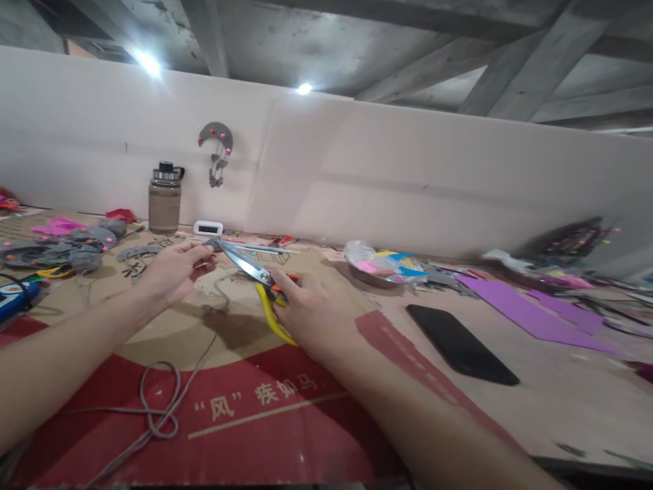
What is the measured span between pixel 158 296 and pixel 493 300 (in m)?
0.773

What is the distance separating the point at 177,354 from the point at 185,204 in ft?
1.780

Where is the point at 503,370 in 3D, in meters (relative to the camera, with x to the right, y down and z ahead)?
(0.230, 0.239, 0.459)

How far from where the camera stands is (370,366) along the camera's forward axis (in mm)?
261

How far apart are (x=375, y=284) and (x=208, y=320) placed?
43.2 cm

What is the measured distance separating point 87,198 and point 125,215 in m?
0.136

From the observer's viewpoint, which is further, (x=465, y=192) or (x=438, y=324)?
(x=465, y=192)

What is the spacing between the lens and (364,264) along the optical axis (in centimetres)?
61.4

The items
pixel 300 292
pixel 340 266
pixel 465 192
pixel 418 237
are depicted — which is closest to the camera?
pixel 300 292

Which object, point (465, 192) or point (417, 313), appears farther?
point (465, 192)

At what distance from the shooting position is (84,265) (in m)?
0.253

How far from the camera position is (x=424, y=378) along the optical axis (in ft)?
1.184

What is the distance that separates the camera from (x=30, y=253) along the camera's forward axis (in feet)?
0.789

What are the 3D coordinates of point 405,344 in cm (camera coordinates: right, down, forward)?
(10.5, 19.8, 42.0)

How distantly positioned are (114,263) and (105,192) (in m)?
0.385

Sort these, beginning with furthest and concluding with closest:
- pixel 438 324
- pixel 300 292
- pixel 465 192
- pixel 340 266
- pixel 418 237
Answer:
1. pixel 418 237
2. pixel 465 192
3. pixel 340 266
4. pixel 438 324
5. pixel 300 292

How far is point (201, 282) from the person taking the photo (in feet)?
1.205

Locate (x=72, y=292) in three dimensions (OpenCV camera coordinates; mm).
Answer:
(-370, 101, 225)

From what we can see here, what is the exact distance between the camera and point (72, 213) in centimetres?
44.0

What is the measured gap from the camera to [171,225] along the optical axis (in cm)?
53.2

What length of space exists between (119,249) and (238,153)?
424mm

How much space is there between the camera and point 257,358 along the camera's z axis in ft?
0.888

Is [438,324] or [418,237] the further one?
[418,237]
